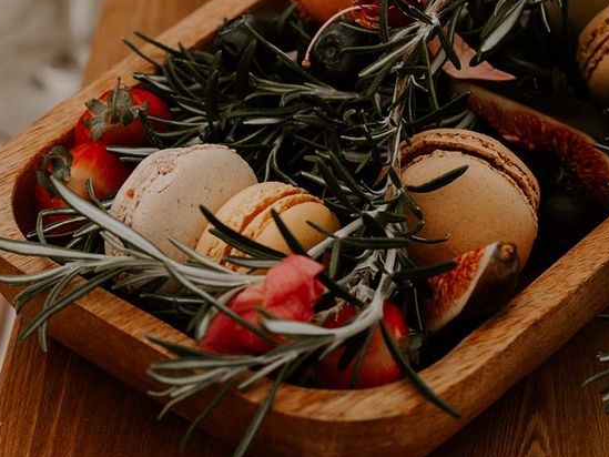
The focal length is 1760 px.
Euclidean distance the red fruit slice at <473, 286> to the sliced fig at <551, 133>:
8 centimeters
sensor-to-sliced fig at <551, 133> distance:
52 centimeters
